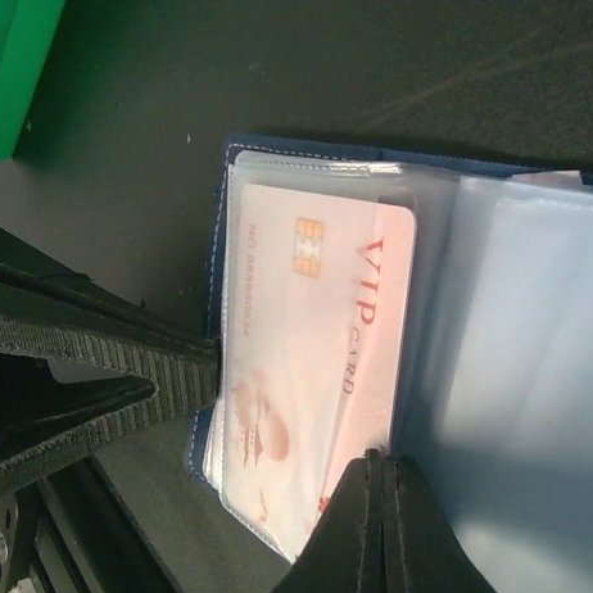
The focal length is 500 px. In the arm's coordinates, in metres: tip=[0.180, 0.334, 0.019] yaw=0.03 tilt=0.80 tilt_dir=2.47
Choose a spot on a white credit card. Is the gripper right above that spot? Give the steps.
White credit card: at (318, 266)
Spot straight below the gripper: (413, 471)
Error right in the picture ~ -0.015 m
Error up in the picture ~ 0.042 m
Picture right, in the arm's axes = (cos(yaw), sin(yaw)) = (cos(0.03), sin(0.03)) = (1.000, 0.030)
Picture up, in the arm's axes = (-sin(yaw), cos(yaw)) = (-0.030, 1.000)
Move = error right * picture right + error up * picture up = -0.015 * (1.000, 0.030) + 0.042 * (-0.030, 1.000) = (-0.016, 0.042) m
Goal = tip + move = (0.180, 0.334) + (-0.016, 0.042) = (0.164, 0.376) m
Distance to move = sqrt((-0.016)**2 + 0.042**2) = 0.045 m
Lined up (within 0.02 m)? 0.045 >= 0.02, so no
